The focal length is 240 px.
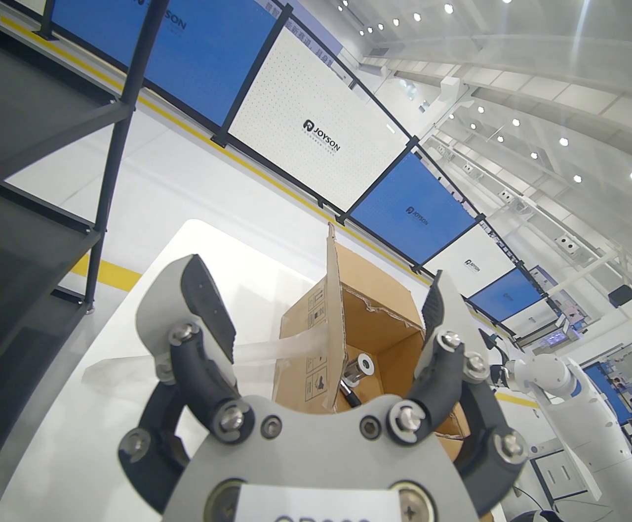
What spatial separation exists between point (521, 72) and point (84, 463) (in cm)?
716.2

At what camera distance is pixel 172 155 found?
5.280ft

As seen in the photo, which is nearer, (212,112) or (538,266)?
(212,112)

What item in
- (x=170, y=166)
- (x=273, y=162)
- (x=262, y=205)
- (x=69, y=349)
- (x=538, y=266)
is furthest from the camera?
(x=538, y=266)

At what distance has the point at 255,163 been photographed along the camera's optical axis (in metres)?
2.318

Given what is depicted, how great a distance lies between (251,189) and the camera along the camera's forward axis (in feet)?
6.502

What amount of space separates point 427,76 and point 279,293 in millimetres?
7363

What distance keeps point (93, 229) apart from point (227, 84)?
1887 mm

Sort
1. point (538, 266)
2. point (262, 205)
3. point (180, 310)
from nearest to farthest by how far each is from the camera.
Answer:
point (180, 310), point (262, 205), point (538, 266)

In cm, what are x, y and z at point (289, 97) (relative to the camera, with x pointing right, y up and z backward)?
(-26.8, 136.9, -191.9)

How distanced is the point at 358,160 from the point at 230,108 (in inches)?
48.37

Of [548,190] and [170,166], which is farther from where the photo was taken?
[548,190]

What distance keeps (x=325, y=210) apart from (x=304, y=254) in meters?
0.945

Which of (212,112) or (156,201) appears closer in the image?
(156,201)

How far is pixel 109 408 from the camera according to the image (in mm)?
261

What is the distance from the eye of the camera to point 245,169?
2116 mm

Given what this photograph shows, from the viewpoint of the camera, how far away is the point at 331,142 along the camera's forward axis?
216.2 cm

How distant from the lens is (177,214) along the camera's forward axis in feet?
4.302

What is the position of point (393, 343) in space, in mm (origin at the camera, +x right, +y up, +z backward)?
(183, -207, -594)

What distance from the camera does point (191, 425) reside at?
0.995 ft

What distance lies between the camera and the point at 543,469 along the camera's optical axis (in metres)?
1.818

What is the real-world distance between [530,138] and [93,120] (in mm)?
7306

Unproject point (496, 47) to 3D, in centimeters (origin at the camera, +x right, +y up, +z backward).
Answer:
(363.4, 444.0, -439.5)
